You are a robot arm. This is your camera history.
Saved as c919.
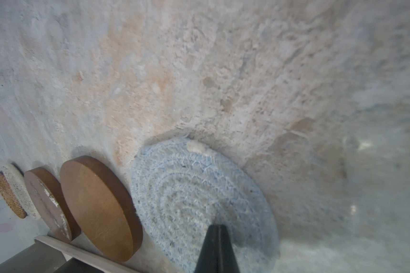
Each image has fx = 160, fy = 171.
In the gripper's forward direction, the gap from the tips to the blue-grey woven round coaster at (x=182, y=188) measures 0.014 m.
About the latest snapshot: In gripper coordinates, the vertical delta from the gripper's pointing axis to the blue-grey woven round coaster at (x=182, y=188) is 0.020 m up.
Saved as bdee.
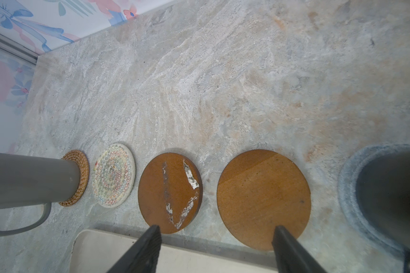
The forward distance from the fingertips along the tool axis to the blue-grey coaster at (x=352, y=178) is 0.072 m.
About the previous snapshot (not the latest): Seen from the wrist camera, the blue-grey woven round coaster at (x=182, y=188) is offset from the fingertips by 0.019 m left.
